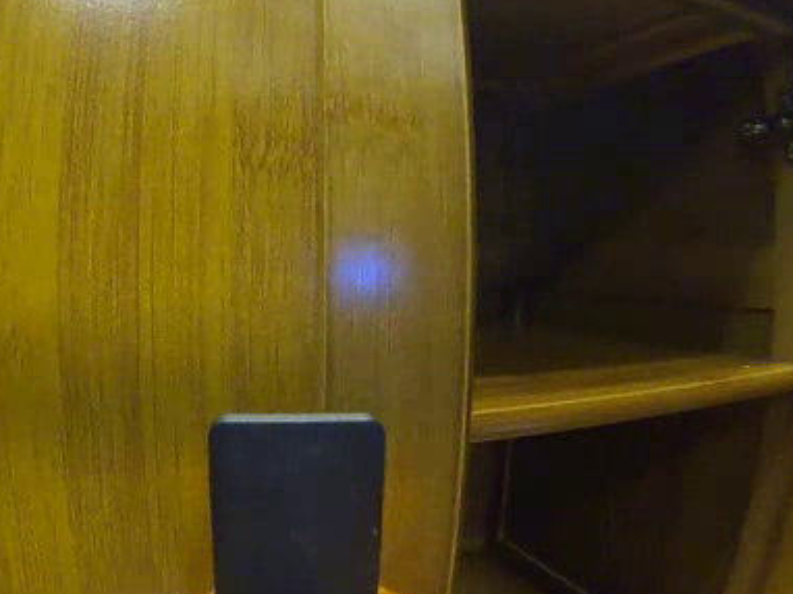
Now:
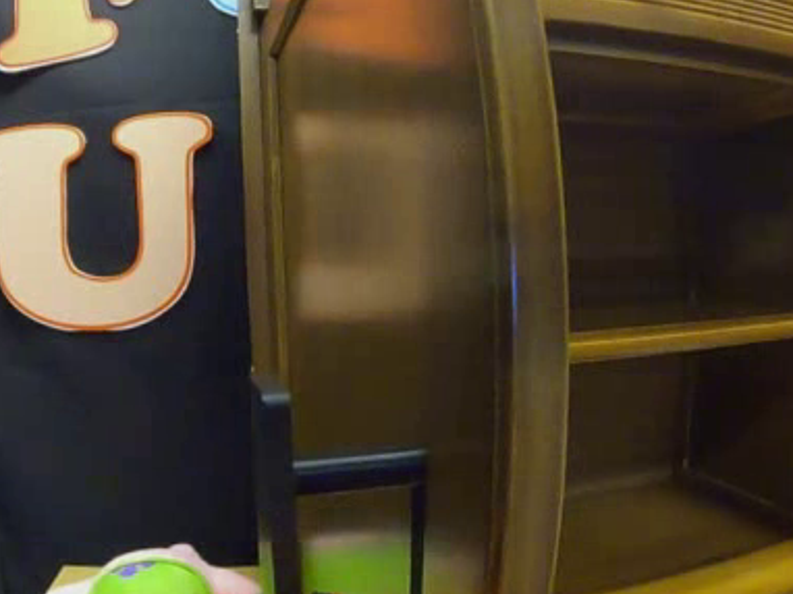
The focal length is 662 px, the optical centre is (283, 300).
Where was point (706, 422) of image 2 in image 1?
[524, 483]
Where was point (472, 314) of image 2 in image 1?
moved
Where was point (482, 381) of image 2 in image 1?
moved
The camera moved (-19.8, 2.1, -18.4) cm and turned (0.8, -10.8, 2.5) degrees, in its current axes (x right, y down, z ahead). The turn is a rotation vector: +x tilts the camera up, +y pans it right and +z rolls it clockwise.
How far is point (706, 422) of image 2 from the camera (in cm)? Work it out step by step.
In image 1: (524, 483)
Lens distortion: too large to triangulate
Estimated depth ≈ 73.2 cm
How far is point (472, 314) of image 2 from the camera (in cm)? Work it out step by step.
In image 1: it moved, so can't triangulate
Estimated depth ≈ 13.0 cm
